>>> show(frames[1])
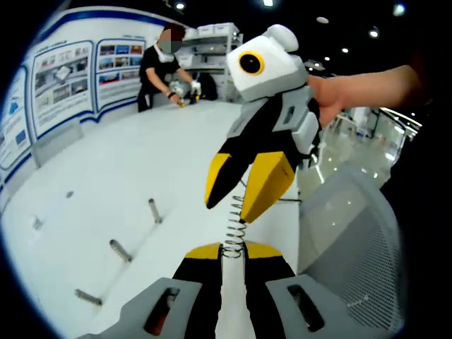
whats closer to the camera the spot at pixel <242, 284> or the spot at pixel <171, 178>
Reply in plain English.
It looks like the spot at pixel <242, 284> is nearer.
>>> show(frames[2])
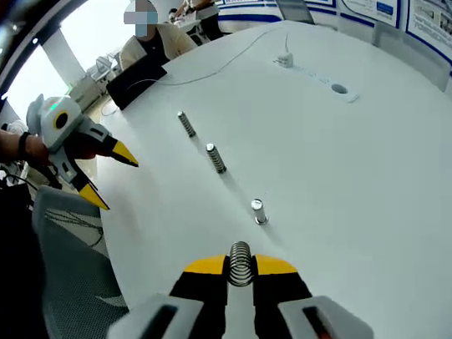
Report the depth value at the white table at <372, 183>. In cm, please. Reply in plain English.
Roughly 19.5 centimeters.
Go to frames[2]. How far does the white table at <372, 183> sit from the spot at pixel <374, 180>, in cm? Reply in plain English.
~0.9 centimeters
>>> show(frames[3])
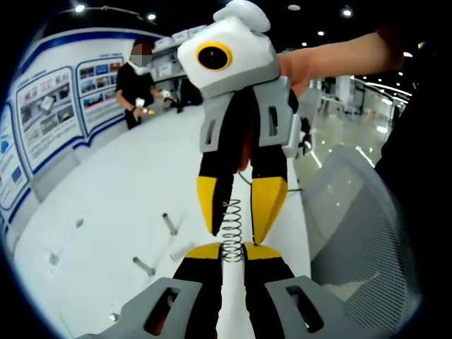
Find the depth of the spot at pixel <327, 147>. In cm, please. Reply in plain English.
240.2 centimeters or so.
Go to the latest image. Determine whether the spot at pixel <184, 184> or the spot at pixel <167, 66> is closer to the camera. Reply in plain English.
Should be the spot at pixel <184, 184>.
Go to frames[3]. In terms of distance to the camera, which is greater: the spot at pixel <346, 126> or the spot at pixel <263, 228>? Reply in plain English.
I'd go with the spot at pixel <346, 126>.
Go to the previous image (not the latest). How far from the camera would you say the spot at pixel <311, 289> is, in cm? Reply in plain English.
That's 15.4 centimeters.
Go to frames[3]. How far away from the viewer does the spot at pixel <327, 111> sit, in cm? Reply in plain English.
405.9 centimeters.
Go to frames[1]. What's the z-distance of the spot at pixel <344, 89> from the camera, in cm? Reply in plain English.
Depth: 14.0 centimeters.
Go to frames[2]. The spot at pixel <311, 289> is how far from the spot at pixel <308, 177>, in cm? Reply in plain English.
Roughly 15.2 centimeters in a straight line.
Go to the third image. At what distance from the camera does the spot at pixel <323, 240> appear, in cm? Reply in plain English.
24.2 centimeters, roughly.
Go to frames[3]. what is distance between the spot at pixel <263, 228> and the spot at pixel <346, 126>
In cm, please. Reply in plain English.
They're about 507.4 centimeters apart.
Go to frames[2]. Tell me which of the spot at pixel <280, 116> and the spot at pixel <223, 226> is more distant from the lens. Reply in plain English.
The spot at pixel <280, 116>, it's more distant.
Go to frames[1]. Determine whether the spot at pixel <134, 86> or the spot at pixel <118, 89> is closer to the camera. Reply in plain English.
The spot at pixel <118, 89> is in front.
